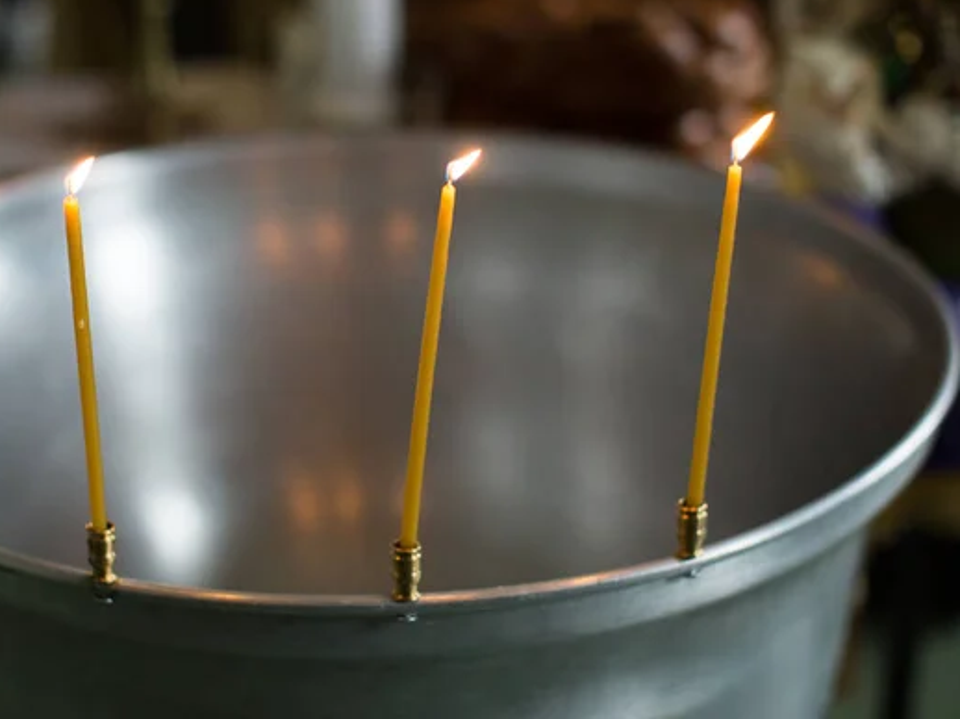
**distance camera the lit candle at pixel 712,354
In mm, please.**
1061

**Under 400 mm from the camera, the brass candle holder at pixel 102,560? (Y/N)**
N

**What is the distance between the camera and the surface at 729,610 (mm)?**
1096

**what is distance between the lit candle at pixel 712,354 and the brass candle holder at pixel 102,560
In mm, please.**
297

**Which one is farther, camera-wise: the surface at 751,497 or the surface at 167,605?**
surface at 751,497

**The surface at 729,610 is how far from the surface at 751,497 (mm)?**
423

**From the camera, how far is the surface at 388,610 (mm)?**
1002

